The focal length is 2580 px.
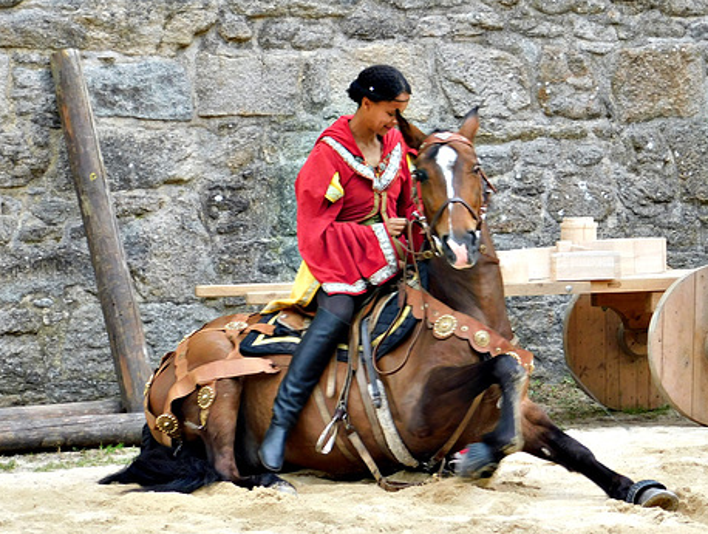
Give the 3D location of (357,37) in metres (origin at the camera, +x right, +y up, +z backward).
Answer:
(0.02, 1.38, -15.60)

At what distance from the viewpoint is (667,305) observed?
12955 millimetres

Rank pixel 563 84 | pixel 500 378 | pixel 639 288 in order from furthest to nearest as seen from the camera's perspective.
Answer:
pixel 563 84
pixel 639 288
pixel 500 378

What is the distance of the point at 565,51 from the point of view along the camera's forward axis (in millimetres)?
16230

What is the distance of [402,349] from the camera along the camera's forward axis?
393 inches

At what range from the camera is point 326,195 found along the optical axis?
400 inches

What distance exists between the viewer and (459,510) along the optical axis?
8.99 metres

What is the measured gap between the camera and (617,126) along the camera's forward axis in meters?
16.5

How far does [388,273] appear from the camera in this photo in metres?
10.3

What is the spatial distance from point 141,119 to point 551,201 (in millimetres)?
2811

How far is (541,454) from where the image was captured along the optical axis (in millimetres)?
9736

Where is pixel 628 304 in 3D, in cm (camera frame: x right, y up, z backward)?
(150, -20, -1407)

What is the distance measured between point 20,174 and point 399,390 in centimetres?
514

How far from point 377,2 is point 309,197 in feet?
18.5

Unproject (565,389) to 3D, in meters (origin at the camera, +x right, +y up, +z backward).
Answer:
(1.33, -0.77, -16.23)

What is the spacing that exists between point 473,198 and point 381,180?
100cm

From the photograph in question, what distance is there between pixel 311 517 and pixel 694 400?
187 inches

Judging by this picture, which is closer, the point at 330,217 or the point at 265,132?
the point at 330,217

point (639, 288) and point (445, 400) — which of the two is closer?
point (445, 400)

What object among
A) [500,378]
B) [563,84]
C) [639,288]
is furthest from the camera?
[563,84]

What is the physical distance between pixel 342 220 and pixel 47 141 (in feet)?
14.7

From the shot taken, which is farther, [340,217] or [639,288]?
[639,288]

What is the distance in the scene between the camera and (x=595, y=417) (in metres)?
14.5
